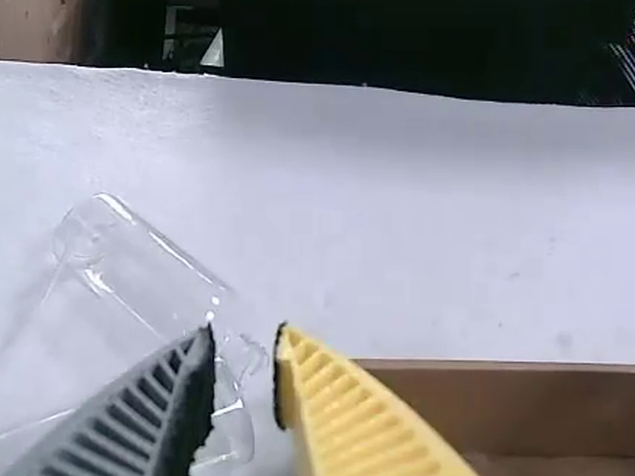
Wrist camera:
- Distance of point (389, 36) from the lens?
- 53.8 cm
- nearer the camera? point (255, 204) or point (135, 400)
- point (135, 400)
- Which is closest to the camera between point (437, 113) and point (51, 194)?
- point (51, 194)
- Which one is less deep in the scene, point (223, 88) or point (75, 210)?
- point (75, 210)
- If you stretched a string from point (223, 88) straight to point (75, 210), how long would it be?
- 15.1 cm
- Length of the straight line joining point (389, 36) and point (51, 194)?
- 31.7 cm
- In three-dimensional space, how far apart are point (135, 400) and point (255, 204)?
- 25.2 cm
